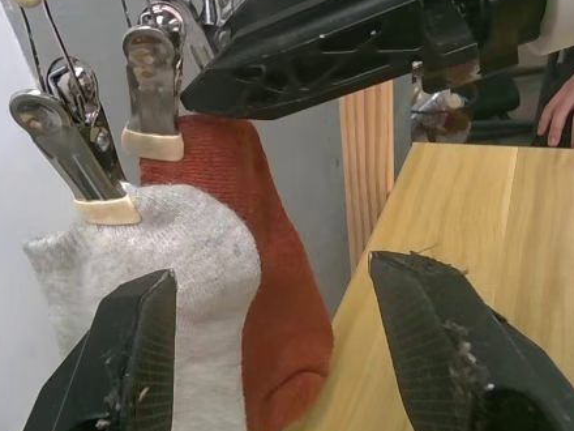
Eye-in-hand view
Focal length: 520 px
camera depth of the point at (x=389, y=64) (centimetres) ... 15.4
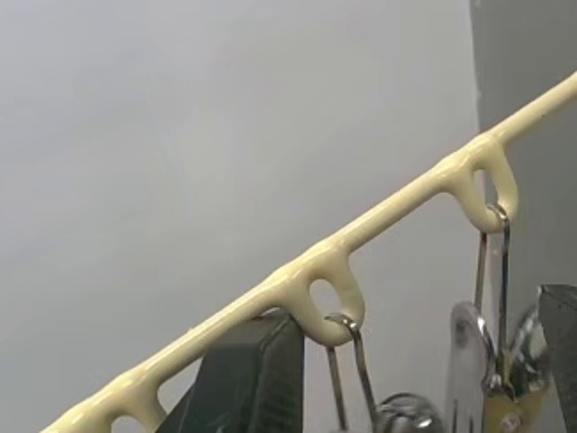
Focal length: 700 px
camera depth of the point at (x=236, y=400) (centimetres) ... 7.7
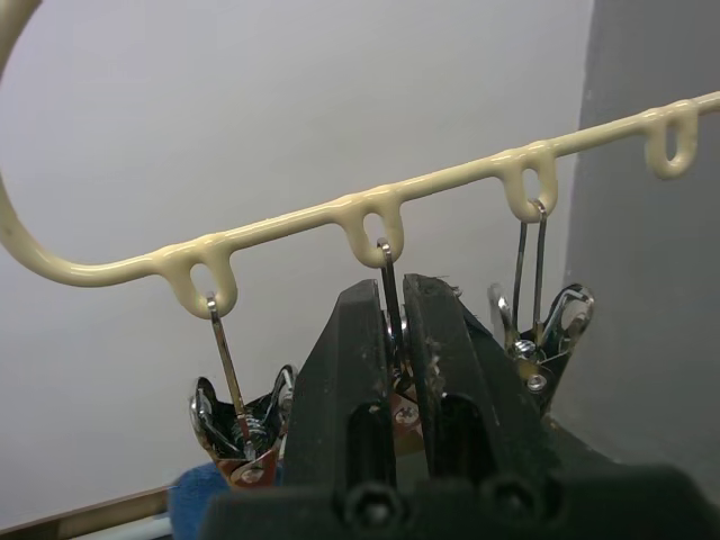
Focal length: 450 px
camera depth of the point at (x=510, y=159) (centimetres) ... 12.3
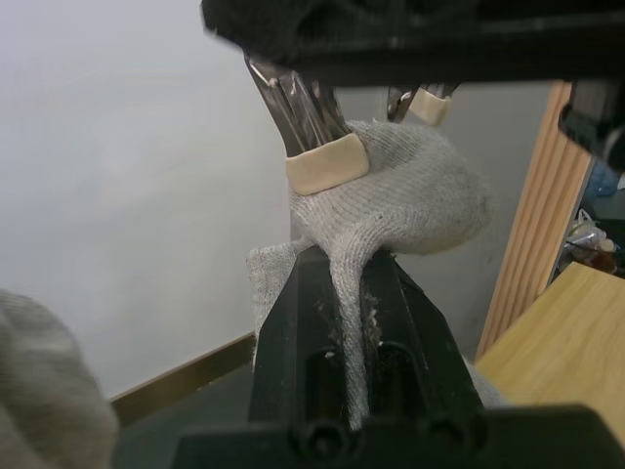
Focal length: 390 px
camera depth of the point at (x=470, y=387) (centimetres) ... 5.8
